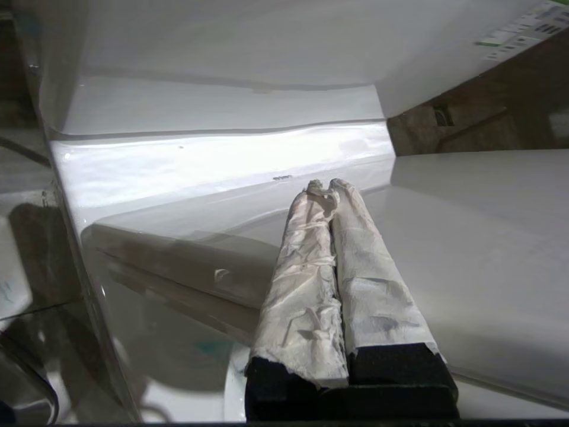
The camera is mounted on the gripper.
the spot at pixel x=5, y=400 range from camera: 14.0 inches
the spot at pixel x=213, y=34 range from camera: 7.6 inches
the spot at pixel x=38, y=312 range from camera: 23.4 inches
the spot at pixel x=152, y=326 range from camera: 11.7 inches
the spot at pixel x=210, y=64 range from camera: 8.9 inches
the spot at pixel x=192, y=196 range from camera: 13.3 inches
the spot at pixel x=152, y=326–the spot at pixel x=118, y=321 distance: 1.0 inches
the spot at pixel x=118, y=321 depth estimate: 11.3 inches
